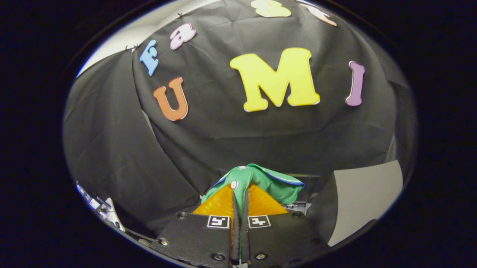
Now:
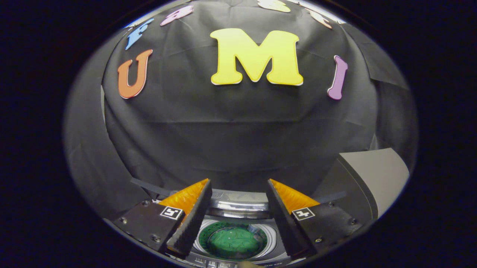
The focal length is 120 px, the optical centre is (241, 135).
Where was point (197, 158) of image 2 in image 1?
[241, 160]
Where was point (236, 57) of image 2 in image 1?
[259, 86]
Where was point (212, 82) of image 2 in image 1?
[245, 109]
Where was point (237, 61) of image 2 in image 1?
[260, 90]
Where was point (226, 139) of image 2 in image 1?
[262, 147]
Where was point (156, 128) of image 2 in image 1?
[205, 142]
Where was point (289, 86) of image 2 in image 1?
[308, 105]
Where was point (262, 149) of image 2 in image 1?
[291, 153]
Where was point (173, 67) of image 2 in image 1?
[206, 95]
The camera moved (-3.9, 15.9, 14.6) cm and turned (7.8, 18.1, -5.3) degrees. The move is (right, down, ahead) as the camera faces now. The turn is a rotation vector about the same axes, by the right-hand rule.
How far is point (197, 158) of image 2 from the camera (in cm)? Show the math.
Same point in image 1: (241, 160)
Lens distortion: too large to triangulate
Depth by eye ≈ 59.1 cm
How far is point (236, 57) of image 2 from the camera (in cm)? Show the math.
Same point in image 1: (259, 86)
Lens distortion: too large to triangulate
Depth by eye ≈ 37.2 cm
